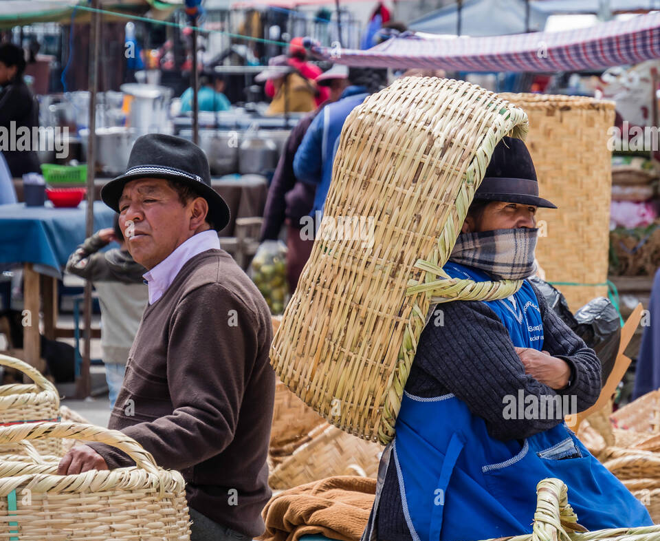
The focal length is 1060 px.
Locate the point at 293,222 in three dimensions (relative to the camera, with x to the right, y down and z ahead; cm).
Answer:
(-23, -29, 649)

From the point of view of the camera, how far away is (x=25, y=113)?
8.58m

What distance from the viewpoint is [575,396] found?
2.37 metres

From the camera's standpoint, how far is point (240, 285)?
2.63 m

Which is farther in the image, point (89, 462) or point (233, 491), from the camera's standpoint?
point (233, 491)

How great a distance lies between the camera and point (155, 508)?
6.83 ft

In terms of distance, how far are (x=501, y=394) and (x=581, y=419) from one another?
1.43 meters

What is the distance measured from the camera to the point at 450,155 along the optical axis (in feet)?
7.10

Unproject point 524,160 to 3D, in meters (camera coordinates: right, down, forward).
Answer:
(0.42, -0.24, 2.29)

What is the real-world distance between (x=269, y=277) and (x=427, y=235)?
184 inches

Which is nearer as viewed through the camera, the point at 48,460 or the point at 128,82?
the point at 48,460

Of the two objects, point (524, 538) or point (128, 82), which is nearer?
point (524, 538)

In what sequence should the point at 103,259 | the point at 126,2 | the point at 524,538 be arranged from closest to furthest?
the point at 524,538, the point at 103,259, the point at 126,2

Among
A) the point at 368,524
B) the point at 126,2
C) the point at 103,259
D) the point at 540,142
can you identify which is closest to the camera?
the point at 368,524

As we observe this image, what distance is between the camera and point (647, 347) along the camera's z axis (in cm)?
582

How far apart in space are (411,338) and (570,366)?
425 mm

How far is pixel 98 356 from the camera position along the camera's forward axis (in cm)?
833

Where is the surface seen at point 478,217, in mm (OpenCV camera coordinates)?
(320, -114, 2280)

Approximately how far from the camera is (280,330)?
244 centimetres

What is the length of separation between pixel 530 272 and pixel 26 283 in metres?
5.17

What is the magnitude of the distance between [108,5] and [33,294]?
374cm

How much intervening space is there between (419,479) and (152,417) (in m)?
0.72

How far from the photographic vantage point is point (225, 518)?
2.64 meters
